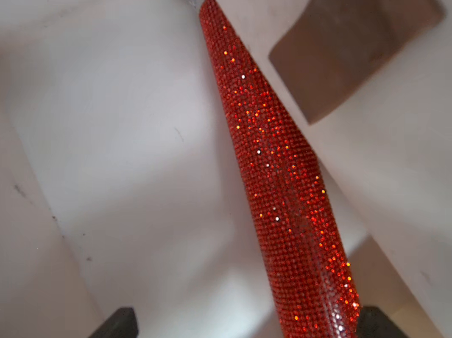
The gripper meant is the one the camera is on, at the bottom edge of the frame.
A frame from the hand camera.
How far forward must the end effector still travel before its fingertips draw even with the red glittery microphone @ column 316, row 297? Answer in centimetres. 2.4 cm
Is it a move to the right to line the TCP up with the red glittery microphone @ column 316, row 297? Yes
